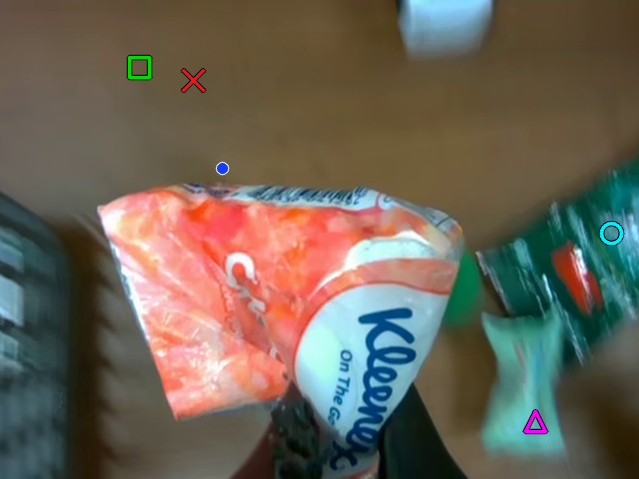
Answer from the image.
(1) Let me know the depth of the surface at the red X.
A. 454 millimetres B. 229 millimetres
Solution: A. 454 millimetres
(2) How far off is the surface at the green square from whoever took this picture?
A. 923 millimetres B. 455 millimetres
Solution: B. 455 millimetres
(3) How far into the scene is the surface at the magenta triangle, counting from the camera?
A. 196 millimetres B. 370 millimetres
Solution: B. 370 millimetres
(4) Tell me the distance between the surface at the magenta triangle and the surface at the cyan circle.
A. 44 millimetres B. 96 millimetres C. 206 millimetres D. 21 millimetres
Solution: C. 206 millimetres
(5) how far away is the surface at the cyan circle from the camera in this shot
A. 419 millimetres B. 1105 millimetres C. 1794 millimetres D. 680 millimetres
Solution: A. 419 millimetres
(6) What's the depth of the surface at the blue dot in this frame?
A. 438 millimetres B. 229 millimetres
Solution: A. 438 millimetres
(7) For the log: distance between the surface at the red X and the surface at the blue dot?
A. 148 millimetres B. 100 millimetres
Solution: B. 100 millimetres
